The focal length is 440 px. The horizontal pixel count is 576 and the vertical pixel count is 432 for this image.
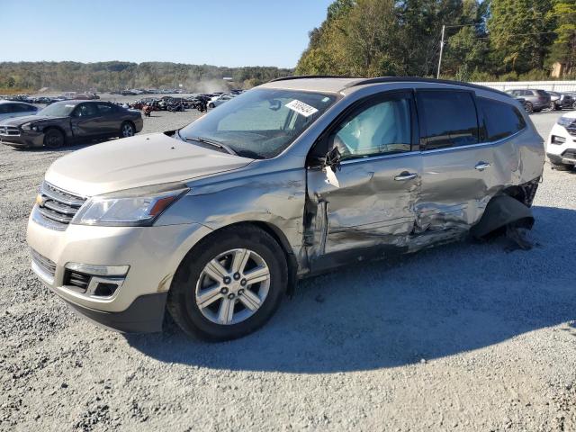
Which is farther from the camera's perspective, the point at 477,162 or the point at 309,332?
the point at 477,162

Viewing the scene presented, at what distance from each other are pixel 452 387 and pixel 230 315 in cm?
149

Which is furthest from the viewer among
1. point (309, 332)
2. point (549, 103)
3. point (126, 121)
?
point (549, 103)

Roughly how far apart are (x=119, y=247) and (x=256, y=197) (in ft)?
3.04

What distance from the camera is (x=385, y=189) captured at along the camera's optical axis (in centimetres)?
363

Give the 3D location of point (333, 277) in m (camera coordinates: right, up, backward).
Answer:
(0.42, -0.58, -4.13)

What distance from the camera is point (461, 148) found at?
13.7ft

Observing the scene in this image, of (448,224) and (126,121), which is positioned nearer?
(448,224)

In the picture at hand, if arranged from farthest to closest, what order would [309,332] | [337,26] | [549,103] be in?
[337,26]
[549,103]
[309,332]

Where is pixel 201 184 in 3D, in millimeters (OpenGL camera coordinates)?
(-558, 205, -2840)

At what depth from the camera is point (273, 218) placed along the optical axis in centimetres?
310

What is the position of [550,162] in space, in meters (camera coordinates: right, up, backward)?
(5.81, 1.18, -9.78)

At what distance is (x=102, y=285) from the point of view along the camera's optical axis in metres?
2.69

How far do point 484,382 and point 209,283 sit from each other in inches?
73.6

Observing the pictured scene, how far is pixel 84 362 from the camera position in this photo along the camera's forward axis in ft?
9.41

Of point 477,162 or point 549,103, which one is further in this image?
point 549,103

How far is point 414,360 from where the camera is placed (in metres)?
2.96

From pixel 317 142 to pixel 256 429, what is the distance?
1.98m

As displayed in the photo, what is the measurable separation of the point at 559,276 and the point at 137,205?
155 inches

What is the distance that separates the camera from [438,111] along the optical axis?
13.4 feet

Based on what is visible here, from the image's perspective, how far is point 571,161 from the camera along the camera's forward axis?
8516 millimetres

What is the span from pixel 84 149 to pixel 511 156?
13.9 ft

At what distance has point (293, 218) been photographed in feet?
10.5
